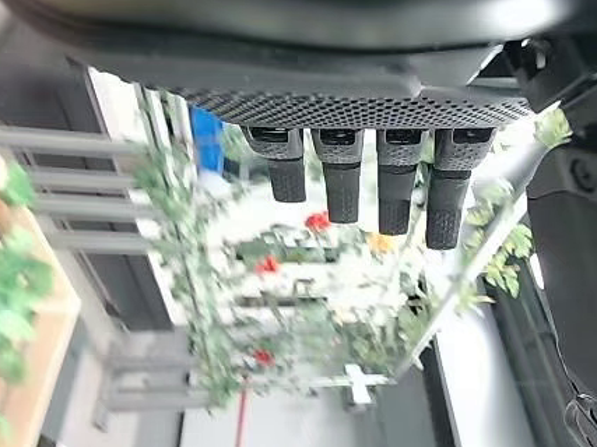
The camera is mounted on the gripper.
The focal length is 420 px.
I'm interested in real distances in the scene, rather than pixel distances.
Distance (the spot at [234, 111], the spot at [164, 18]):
3.6 cm
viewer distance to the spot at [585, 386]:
7.8 cm
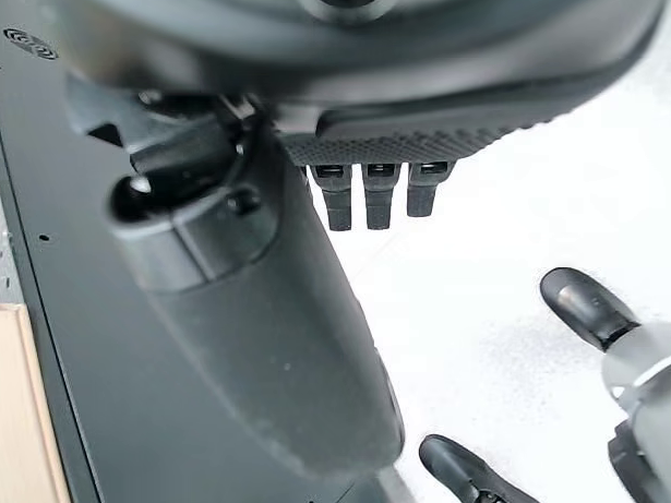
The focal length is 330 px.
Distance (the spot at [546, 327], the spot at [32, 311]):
63.7 cm
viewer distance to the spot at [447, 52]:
4.7 cm
